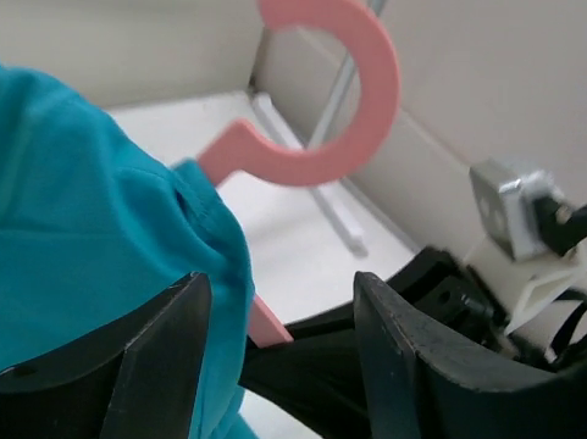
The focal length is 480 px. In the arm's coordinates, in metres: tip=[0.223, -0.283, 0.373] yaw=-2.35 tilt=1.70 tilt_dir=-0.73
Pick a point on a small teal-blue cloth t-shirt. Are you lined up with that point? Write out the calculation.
Small teal-blue cloth t-shirt: at (45, 227)
Spot straight below the gripper: (201, 423)
Offset right in the image ≈ -0.081 m
Offset up in the image ≈ 0.037 m
Image right, in the arm's axes = (cos(yaw), sin(yaw)) = (cos(-2.35), sin(-2.35)) = (-0.703, -0.711)
Image up, in the arm's axes = (-sin(yaw), cos(yaw)) = (0.711, -0.703)
Move = offset right * image right + offset up * image up = -0.081 * (-0.703, -0.711) + 0.037 * (0.711, -0.703) = (0.083, 0.032) m
New position = tip + move = (0.223, -0.283) + (0.083, 0.032) = (0.306, -0.251) m
Distance to move = sqrt(0.083^2 + 0.032^2) = 0.089 m
Lined up (within 0.02 m)? 0.089 >= 0.02, so no
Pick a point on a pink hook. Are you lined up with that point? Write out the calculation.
Pink hook: at (295, 3)
Spot straight below the gripper: (201, 423)
Offset right in the image ≈ -0.014 m (as if seen from straight overhead; perspective puts the point's pixel right of the landing spot)
Offset up in the image ≈ 0.086 m
Image right, in the arm's axes = (cos(yaw), sin(yaw)) = (cos(-2.35), sin(-2.35)) = (-0.703, -0.711)
Image up, in the arm's axes = (-sin(yaw), cos(yaw)) = (0.711, -0.703)
Move = offset right * image right + offset up * image up = -0.014 * (-0.703, -0.711) + 0.086 * (0.711, -0.703) = (0.071, -0.051) m
New position = tip + move = (0.223, -0.283) + (0.071, -0.051) = (0.294, -0.334) m
Distance to move = sqrt(0.071^2 + (-0.051)^2) = 0.087 m
Lined up (within 0.02 m)? 0.087 >= 0.02, so no
